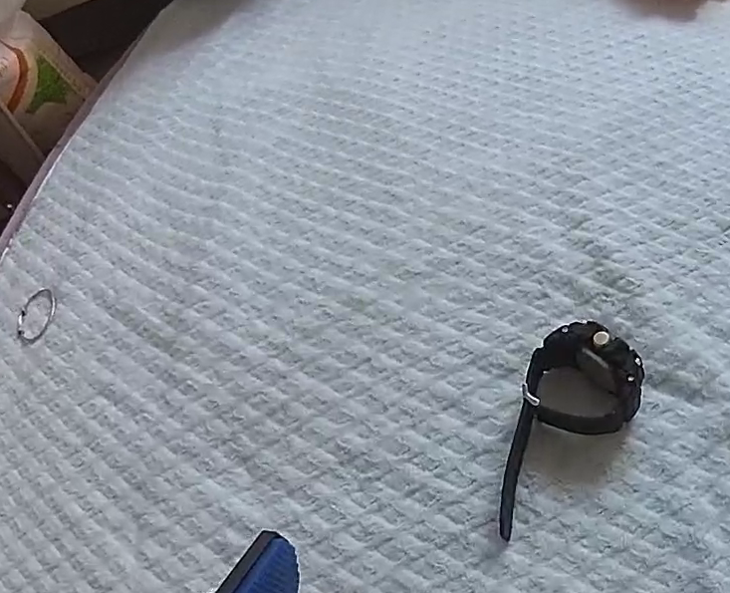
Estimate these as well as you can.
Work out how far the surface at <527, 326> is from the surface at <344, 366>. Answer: 12.4 cm
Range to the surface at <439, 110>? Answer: 53.8 cm
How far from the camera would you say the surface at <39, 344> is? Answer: 49.0 cm
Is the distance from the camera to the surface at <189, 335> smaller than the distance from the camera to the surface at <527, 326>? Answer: No
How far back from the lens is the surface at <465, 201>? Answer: 46.5 cm
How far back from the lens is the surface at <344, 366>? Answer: 40.5 cm
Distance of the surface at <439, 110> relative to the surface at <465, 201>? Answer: 12.2 cm
